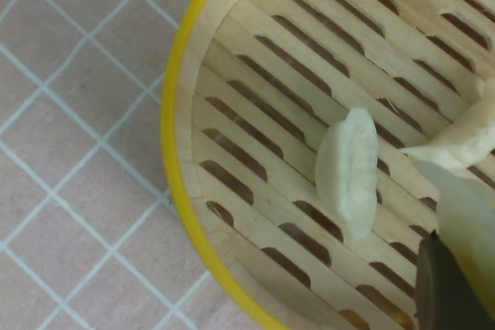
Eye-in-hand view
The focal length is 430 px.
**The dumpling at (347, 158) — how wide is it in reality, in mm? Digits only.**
31

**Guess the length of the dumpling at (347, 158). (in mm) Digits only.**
55

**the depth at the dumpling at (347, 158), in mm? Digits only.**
203

